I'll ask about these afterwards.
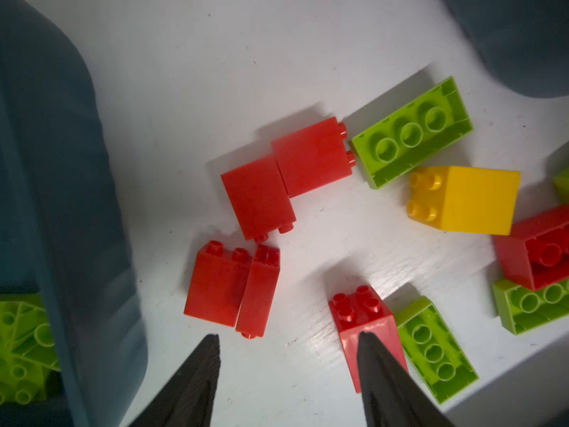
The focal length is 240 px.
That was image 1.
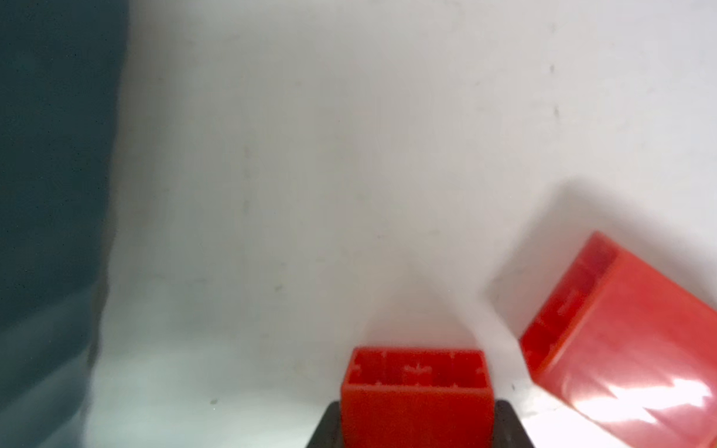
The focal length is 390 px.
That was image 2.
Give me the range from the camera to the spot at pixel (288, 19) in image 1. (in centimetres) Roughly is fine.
The camera is 14 cm from the spot at pixel (288, 19) in image 1.

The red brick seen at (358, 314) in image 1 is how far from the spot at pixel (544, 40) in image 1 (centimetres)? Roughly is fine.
roughly 15 cm

